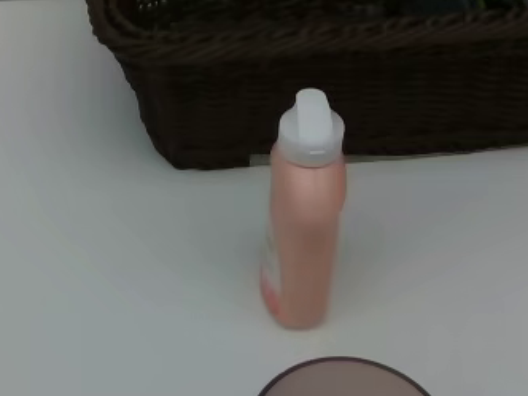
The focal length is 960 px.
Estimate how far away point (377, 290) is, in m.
0.490
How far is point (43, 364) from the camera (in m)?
0.457
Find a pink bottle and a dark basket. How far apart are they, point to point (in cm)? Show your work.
Pink bottle: pixel (307, 161), depth ≈ 40.7 cm
Dark basket: pixel (226, 8), depth ≈ 62.5 cm
Difference across the image ≈ 13.1 cm
Depth difference = 62.5 - 40.7 = 21.8 cm
Total distance = √(difference across the image² + depth difference²) = √(13.1² + 21.8²) = 25.4 cm
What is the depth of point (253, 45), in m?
0.461
